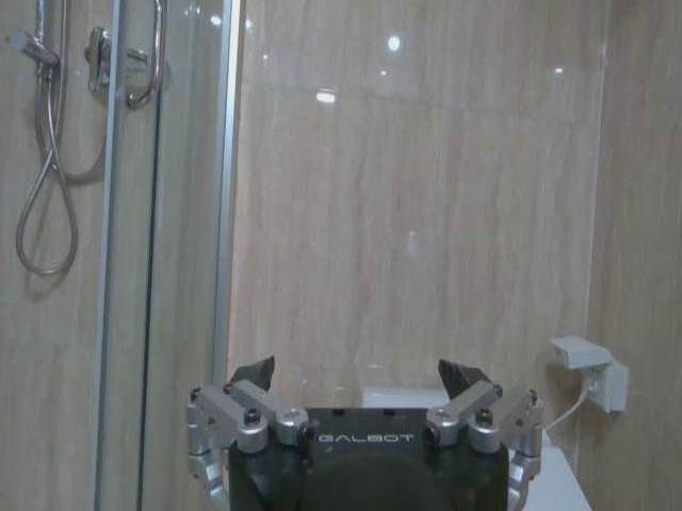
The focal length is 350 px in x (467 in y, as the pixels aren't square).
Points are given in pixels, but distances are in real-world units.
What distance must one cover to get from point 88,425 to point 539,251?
4.368 ft

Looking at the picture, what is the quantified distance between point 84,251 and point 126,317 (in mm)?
575

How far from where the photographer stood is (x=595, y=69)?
40.19 inches

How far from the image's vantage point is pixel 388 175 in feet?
3.250

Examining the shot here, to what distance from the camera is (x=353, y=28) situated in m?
0.986

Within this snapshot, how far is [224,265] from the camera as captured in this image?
935 millimetres

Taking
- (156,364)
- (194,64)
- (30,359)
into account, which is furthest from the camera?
(30,359)

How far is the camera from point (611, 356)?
0.873 meters

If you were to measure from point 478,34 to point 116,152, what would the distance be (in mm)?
966

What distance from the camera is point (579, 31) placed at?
101.8 centimetres

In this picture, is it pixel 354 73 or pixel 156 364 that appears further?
pixel 354 73

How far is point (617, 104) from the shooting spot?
97.0 centimetres

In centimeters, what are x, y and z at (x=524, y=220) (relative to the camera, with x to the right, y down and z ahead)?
(54.5, -8.3, 101.4)

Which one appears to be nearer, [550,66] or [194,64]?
[194,64]

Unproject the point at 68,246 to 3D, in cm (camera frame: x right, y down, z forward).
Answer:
(-75.5, -2.4, 94.5)

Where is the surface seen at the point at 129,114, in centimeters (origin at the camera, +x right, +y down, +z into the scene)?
(-34.6, -17.6, 55.7)

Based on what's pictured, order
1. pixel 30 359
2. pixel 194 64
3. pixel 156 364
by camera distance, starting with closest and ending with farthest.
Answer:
pixel 156 364
pixel 194 64
pixel 30 359

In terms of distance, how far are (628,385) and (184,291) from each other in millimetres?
1100

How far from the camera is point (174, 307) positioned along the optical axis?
69.9cm

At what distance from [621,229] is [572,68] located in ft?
1.268

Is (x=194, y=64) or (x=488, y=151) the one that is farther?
(x=488, y=151)

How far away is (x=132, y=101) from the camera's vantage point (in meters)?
0.563

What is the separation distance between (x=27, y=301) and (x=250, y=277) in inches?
23.89
